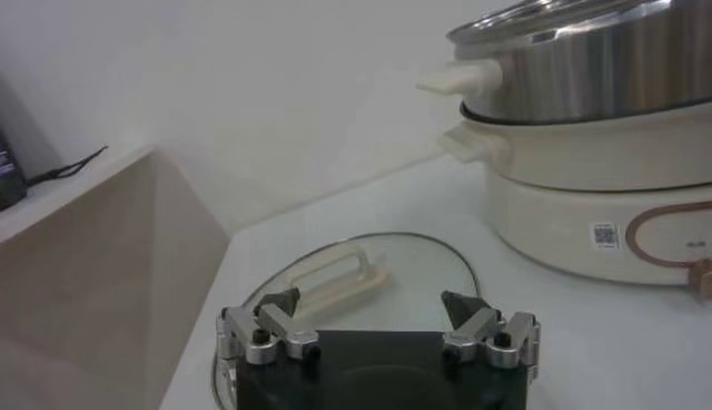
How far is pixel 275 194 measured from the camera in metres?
0.682

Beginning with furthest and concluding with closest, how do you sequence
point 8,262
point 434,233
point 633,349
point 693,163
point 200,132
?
point 8,262 → point 200,132 → point 434,233 → point 633,349 → point 693,163

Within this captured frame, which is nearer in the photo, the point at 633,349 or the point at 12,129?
the point at 633,349

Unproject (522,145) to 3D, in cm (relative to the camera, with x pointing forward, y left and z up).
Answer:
(28.6, -12.9, 4.8)

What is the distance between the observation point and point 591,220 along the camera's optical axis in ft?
0.908

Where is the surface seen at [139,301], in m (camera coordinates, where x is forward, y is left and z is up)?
(0.738, 0.444, -0.193)

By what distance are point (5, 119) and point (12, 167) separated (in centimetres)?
9.3

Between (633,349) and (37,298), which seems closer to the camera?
(633,349)

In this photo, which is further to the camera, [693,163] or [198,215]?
[198,215]

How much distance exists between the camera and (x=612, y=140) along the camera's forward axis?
23.8cm

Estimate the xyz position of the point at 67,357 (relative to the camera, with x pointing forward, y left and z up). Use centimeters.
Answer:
(77.1, 61.8, -32.0)

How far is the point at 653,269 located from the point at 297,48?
0.543 meters

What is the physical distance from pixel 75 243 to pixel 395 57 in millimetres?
676

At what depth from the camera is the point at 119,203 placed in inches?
25.91

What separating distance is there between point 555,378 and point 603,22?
22.9 centimetres

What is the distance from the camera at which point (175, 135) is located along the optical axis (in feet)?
2.046

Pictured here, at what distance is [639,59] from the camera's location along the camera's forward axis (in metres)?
0.209

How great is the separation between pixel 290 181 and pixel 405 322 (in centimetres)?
40.6

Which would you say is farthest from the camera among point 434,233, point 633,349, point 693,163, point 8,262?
point 8,262

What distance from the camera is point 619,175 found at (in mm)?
249

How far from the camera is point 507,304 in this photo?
1.057 feet

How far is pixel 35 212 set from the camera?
1.232 feet

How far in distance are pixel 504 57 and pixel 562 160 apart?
87 millimetres
